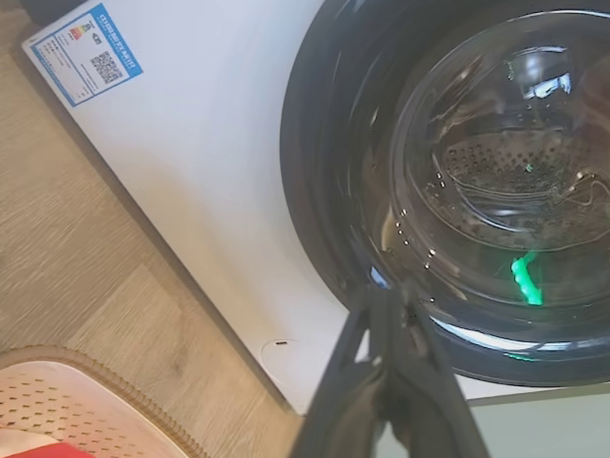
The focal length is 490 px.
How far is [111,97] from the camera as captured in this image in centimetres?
53.5

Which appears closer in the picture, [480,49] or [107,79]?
[480,49]

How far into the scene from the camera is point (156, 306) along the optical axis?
63.5cm

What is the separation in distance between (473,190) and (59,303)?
1.423ft

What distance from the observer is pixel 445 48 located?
387 millimetres

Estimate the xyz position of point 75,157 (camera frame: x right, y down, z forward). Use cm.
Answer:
(-25.1, -8.0, 59.8)

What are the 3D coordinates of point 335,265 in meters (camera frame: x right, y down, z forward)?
(0.032, 0.038, 0.506)

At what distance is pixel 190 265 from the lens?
644 mm

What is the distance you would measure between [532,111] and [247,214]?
31.5 cm

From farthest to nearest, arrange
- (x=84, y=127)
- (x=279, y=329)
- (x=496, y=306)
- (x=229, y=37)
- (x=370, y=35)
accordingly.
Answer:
1. (x=279, y=329)
2. (x=84, y=127)
3. (x=496, y=306)
4. (x=229, y=37)
5. (x=370, y=35)

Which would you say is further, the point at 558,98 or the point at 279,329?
the point at 279,329

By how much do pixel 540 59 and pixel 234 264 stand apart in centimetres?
40.9

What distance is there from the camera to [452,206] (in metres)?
0.484

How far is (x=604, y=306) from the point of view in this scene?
1.476 ft

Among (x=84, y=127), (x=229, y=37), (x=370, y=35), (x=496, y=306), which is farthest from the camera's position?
(x=84, y=127)

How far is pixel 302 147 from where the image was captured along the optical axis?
44.7cm

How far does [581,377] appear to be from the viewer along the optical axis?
48.0cm

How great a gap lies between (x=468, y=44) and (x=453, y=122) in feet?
0.255

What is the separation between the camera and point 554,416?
24.05 inches

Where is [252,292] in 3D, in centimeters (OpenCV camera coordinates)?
(-6.3, 8.0, 63.3)

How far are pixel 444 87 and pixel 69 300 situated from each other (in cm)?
43.2

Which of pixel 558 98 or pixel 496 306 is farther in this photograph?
pixel 496 306

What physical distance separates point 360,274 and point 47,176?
1.126ft
